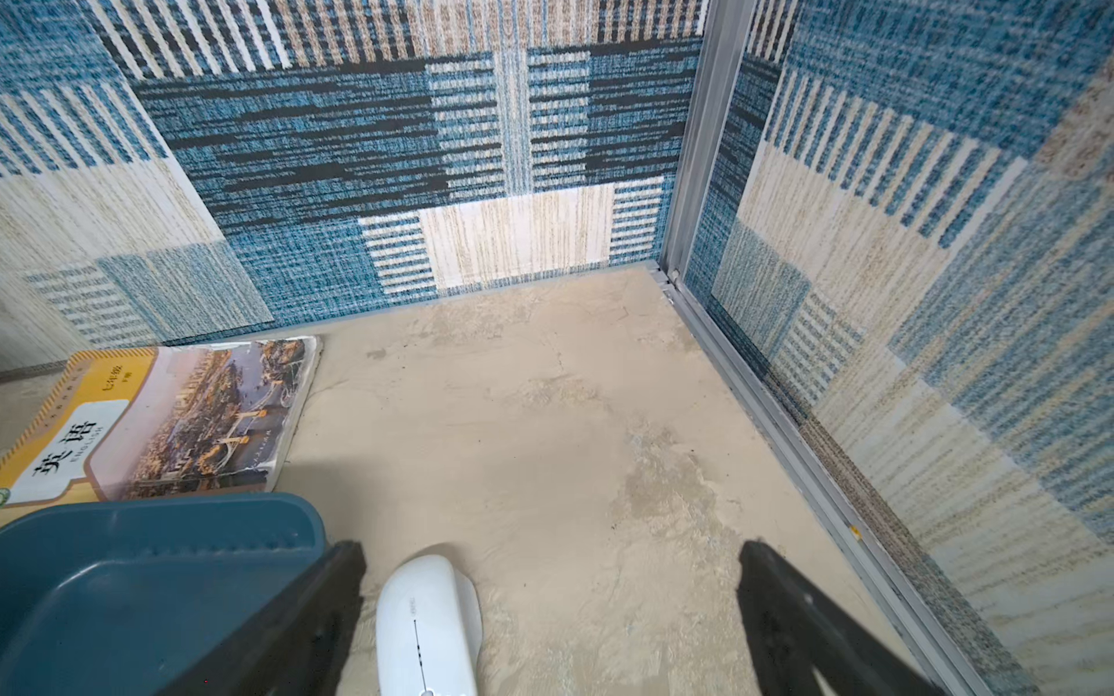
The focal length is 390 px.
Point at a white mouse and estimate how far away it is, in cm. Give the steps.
Pixel: (427, 610)
Opposite edges: (376, 625), (481, 625)
Size in pixels = 481 - 376 = 105 px
Real size ≈ 7.2 cm
Depth = focal length * real size / size in pixels = 390 * 7.2 / 105 = 26.7 cm
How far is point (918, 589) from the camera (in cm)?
33.8
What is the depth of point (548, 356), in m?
0.461
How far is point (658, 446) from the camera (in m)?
0.380
